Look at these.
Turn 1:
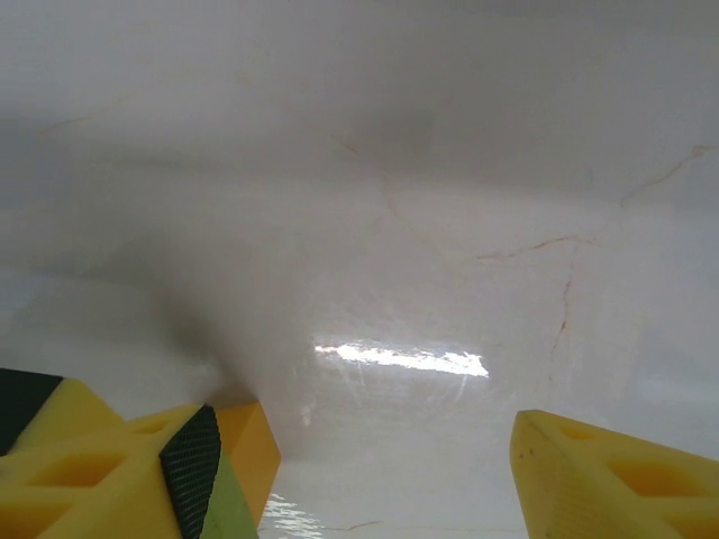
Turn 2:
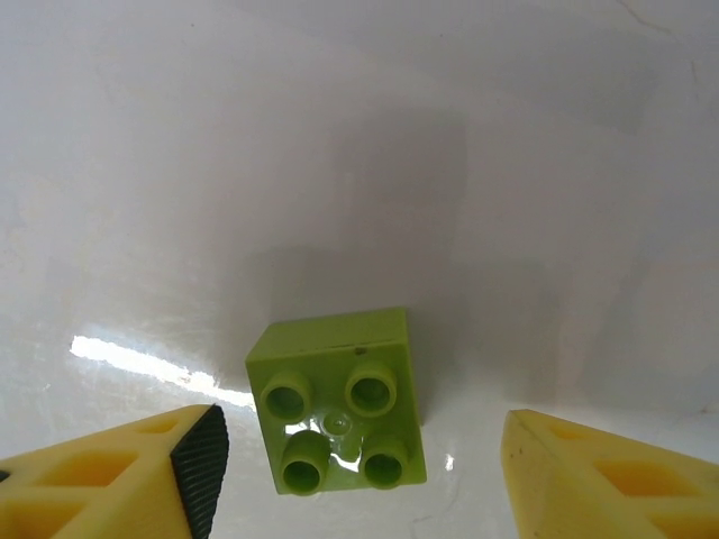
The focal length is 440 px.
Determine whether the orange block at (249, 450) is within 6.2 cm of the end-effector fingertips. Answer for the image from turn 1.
No

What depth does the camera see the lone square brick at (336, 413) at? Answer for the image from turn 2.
8.5 cm

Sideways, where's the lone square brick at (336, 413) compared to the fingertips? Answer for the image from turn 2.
Left 0.5 cm

